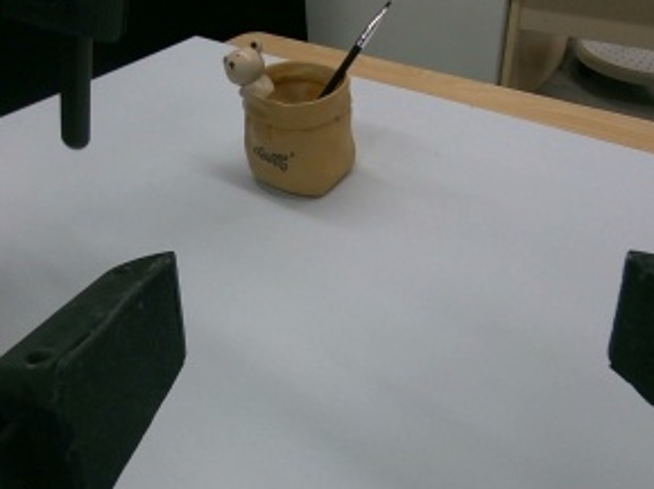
Input: For a two-finger grasp, how wide is the tan bear-shaped pot?
Output: approximately 8 cm
